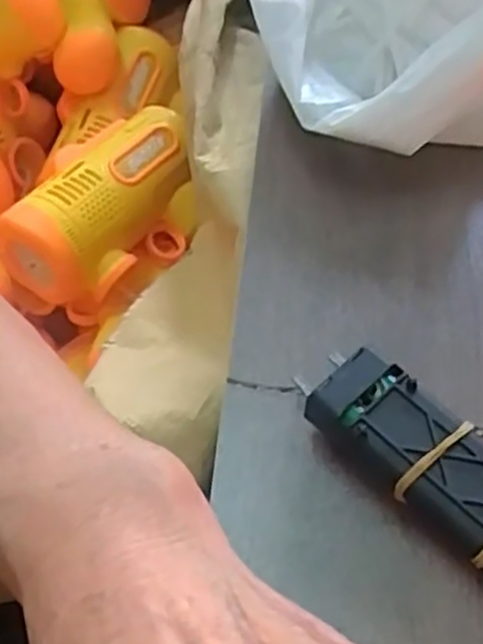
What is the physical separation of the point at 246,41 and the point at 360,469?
0.973 ft

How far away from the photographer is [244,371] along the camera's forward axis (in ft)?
0.962

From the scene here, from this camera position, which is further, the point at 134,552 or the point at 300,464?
the point at 300,464

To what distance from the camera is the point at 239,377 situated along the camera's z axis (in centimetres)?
29.2

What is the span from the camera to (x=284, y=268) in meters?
0.321

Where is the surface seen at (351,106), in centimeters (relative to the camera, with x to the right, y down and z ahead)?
(4.5, -8.7, 33.4)

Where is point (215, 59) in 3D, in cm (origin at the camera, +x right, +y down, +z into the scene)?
(-1.3, -13.8, 44.2)

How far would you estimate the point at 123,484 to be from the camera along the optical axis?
0.634ft

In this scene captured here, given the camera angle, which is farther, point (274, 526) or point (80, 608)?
point (274, 526)

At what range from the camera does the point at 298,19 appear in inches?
13.92

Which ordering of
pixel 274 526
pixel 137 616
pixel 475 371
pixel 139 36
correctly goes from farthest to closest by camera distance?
1. pixel 139 36
2. pixel 475 371
3. pixel 274 526
4. pixel 137 616

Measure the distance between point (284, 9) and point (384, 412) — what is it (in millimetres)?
193

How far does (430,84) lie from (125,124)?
0.730 feet

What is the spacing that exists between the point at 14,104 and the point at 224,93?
178mm

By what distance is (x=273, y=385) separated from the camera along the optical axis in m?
0.291

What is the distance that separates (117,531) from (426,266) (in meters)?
0.185

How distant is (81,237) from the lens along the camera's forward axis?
0.445m

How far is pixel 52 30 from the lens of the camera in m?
0.529

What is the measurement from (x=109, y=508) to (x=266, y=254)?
0.531ft

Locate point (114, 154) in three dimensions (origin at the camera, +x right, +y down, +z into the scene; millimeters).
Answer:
(-72, -94, 470)

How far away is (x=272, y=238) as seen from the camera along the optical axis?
33.2cm

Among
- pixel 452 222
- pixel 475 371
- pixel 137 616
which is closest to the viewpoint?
pixel 137 616
